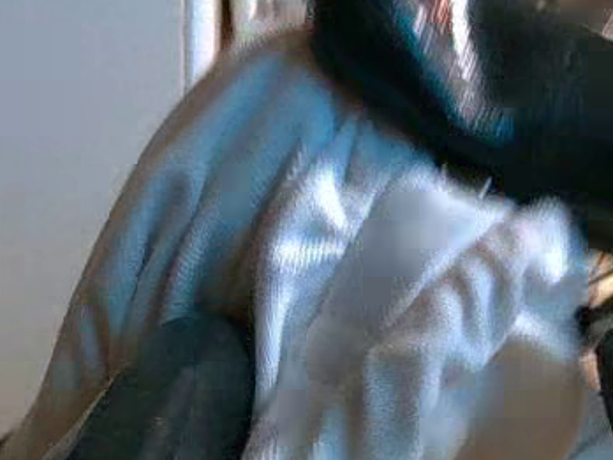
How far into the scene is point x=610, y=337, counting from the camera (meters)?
Roughly 0.097 meters.
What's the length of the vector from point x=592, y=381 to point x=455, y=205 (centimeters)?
Roughly 3.2 centimeters.
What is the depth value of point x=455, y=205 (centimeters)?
Roughly 9.6 centimeters.
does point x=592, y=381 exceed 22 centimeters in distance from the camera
No.
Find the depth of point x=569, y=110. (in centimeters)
Roughly 9.6 centimeters.
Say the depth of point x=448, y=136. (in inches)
Roughly 3.9 inches.
